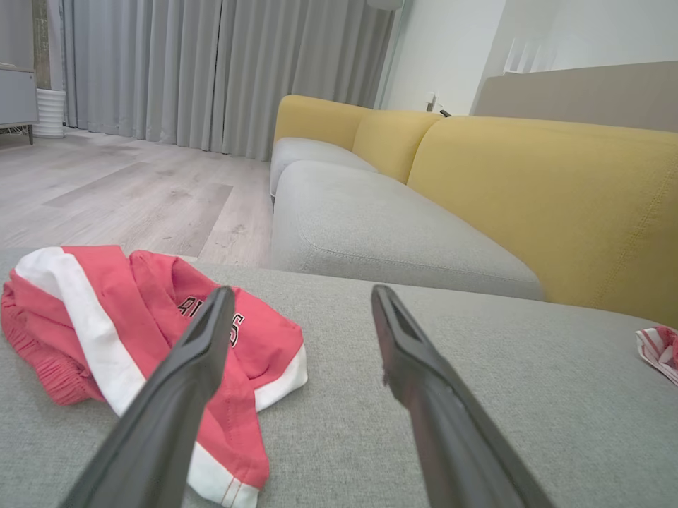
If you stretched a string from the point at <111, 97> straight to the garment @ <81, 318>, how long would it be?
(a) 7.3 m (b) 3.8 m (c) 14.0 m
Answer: b
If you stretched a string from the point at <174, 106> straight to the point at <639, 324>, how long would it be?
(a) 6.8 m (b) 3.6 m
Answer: b
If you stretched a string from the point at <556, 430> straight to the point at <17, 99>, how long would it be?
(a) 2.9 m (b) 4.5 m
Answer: a
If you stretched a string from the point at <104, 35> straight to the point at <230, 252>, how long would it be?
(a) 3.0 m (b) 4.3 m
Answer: a
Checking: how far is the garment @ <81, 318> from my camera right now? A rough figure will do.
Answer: 0.2 m
